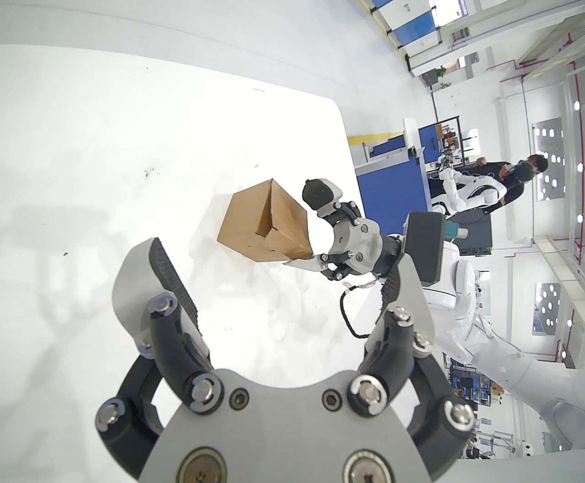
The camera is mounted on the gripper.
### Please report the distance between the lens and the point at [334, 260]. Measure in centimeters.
27.2 cm

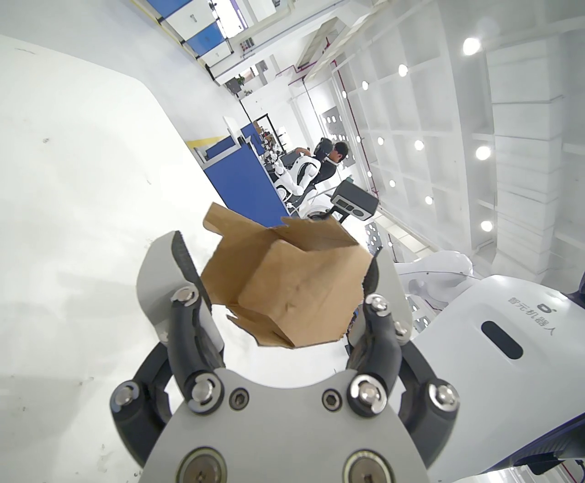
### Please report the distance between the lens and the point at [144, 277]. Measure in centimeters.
8.9 cm

